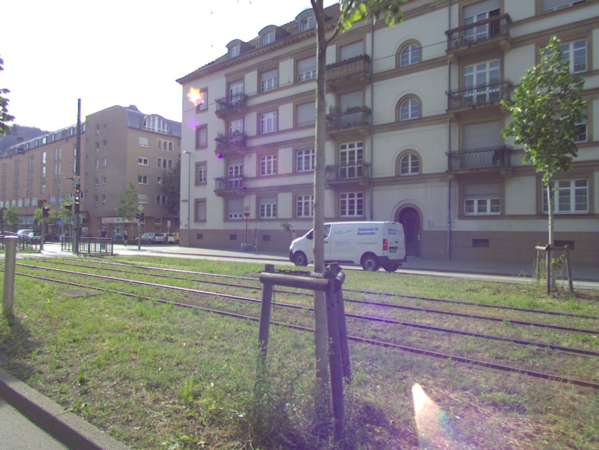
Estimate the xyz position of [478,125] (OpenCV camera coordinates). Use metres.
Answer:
(9.41, -5.12, 23.73)

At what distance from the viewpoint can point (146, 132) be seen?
62.9 m

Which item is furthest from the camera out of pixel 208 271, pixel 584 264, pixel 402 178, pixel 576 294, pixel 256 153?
pixel 256 153

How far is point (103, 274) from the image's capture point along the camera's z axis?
50.0 feet

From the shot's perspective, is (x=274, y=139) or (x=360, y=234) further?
(x=274, y=139)

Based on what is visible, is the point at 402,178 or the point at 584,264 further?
the point at 402,178

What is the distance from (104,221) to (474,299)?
6310 centimetres

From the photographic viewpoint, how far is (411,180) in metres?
25.7

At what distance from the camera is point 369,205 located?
27355mm

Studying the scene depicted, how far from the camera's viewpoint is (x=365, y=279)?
14.0 metres

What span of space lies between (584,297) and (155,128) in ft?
205

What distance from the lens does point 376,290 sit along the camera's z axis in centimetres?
1188

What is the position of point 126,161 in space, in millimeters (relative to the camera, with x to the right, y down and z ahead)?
(-24602, -8746, 60249)

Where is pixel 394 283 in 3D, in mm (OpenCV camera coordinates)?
(2798, 1685, 13241)

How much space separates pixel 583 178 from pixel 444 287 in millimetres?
13183

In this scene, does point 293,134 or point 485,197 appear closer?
point 485,197

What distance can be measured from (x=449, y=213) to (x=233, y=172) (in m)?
17.8

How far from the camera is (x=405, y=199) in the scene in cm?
2593

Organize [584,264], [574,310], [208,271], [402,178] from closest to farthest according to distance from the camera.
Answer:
1. [574,310]
2. [208,271]
3. [584,264]
4. [402,178]

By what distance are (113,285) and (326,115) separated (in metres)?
10.4

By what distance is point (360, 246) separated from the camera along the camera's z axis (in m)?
16.7

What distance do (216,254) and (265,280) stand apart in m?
18.2

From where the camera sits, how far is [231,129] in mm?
35559
